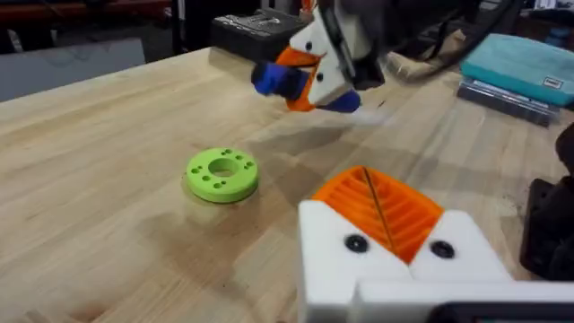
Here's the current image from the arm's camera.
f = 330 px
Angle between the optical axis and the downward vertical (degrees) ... 53
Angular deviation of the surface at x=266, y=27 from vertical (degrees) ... 90
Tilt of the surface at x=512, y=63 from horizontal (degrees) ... 34
